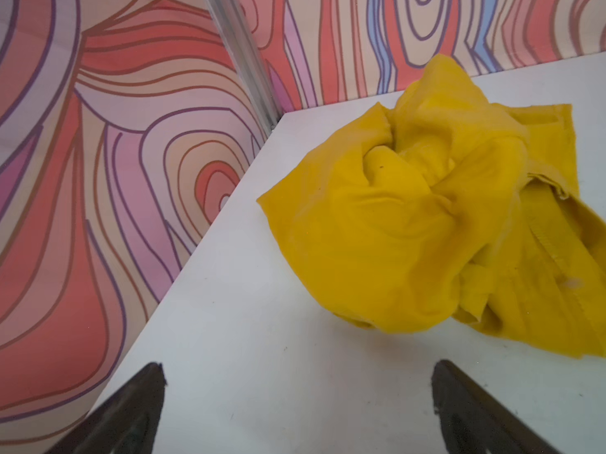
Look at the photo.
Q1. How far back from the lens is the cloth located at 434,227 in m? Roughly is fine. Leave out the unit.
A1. 0.15

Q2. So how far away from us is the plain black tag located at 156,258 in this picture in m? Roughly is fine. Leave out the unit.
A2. No plain black tag visible

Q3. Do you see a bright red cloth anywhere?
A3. No

